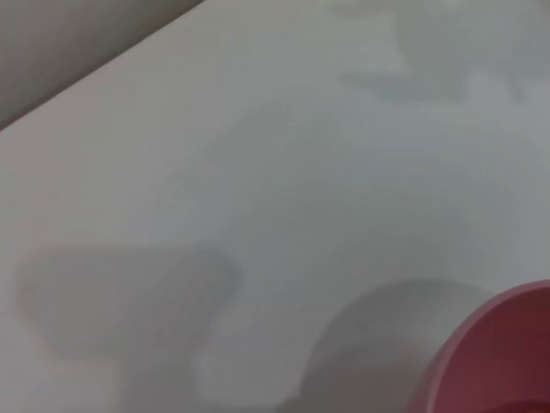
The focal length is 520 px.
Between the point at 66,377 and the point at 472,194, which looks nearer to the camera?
the point at 66,377

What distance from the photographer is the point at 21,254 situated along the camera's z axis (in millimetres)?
264

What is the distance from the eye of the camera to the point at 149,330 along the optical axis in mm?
254

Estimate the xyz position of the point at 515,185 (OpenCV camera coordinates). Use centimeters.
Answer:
(14.5, -1.4, 31.2)

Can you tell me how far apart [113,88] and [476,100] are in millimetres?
225

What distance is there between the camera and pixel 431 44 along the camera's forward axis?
13.93 inches

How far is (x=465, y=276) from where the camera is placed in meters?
0.28

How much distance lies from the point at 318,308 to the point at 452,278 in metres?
0.08

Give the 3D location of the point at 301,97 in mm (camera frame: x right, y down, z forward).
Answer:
(20, -69, 324)

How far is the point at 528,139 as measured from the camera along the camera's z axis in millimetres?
327

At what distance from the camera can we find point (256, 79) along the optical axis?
32.7 centimetres

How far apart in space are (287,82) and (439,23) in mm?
121

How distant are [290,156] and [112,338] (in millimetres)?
138

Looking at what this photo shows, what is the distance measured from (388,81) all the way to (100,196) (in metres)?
0.19

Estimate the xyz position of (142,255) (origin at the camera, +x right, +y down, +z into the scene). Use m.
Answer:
(-0.065, 0.024, 0.270)

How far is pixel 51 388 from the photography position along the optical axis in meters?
0.24

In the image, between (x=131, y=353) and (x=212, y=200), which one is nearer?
(x=131, y=353)

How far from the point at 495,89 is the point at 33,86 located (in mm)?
290

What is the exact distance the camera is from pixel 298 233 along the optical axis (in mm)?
284

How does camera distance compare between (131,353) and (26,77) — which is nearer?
(131,353)

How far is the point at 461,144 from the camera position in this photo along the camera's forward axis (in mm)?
320
